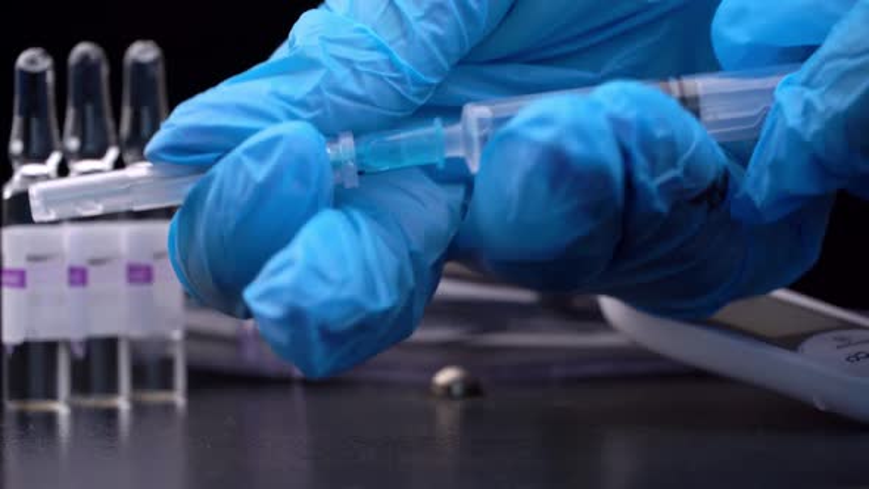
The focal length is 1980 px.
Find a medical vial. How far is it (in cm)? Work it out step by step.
Location: (96, 240)
Edges: (87, 43), (102, 405)
Span in pixels = √((102 - 87)² + (405 - 43)²) = 362 px
Physical span ≈ 7.4 cm
Distance from the camera = focal length × physical span / span in pixels = 1980 × 7.4 / 362 = 40.5 cm
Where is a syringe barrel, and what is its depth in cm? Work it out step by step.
Location: (695, 95)
Edges: (463, 124), (796, 68)
Span in pixels = √((796 - 463)² + (124 - 68)²) = 338 px
Physical span ≈ 4.9 cm
Distance from the camera = focal length × physical span / span in pixels = 1980 × 4.9 / 338 = 28.7 cm
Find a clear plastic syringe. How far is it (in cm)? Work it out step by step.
Location: (413, 143)
Edges: (30, 202), (796, 67)
Span in pixels = √((796 - 30)² + (202 - 67)²) = 778 px
Physical span ≈ 10.9 cm
Distance from the camera = focal length × physical span / span in pixels = 1980 × 10.9 / 778 = 27.7 cm
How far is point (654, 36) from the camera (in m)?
0.31
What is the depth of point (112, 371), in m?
0.41
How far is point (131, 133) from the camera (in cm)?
41.4
